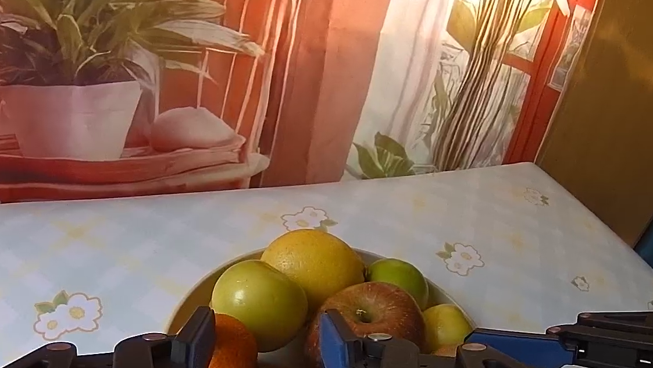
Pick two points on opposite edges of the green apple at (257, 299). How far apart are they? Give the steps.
True size ≈ 4.5 cm
Edge pixels: (225, 271), (296, 333)
Apparent size = √((296 - 225)² + (333 - 271)²) = 94 px
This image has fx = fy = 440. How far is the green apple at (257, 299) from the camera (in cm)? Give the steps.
Distance from the camera = focal length · true size / apparent size = 440 · 4.5 / 94 = 21.1 cm
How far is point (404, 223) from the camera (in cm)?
37.3
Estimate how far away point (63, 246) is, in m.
0.29
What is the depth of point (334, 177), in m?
0.56
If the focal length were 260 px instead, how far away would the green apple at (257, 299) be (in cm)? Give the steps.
Distance from the camera = focal length · true size / apparent size = 260 · 4.5 / 94 = 12.4 cm
